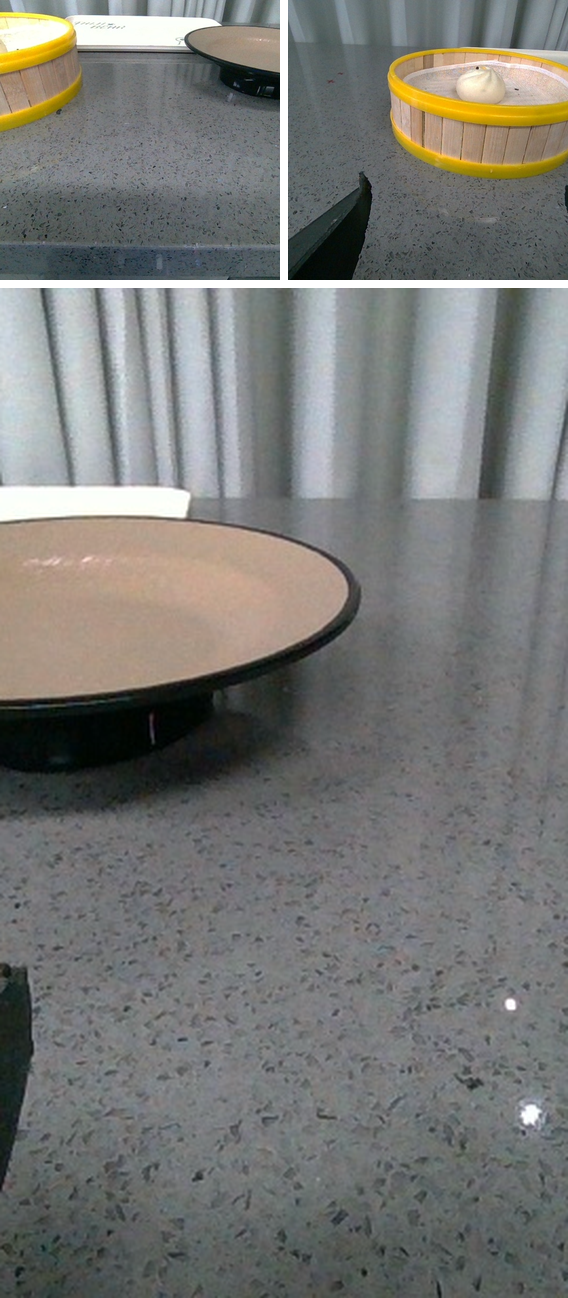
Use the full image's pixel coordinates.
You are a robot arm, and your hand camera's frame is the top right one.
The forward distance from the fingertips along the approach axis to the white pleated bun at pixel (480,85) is 17.5 centimetres.
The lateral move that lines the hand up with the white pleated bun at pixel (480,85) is 3.0 centimetres to the right.
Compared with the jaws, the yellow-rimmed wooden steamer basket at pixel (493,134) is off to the right.
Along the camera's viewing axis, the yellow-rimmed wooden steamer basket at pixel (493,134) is 17.9 centimetres out.
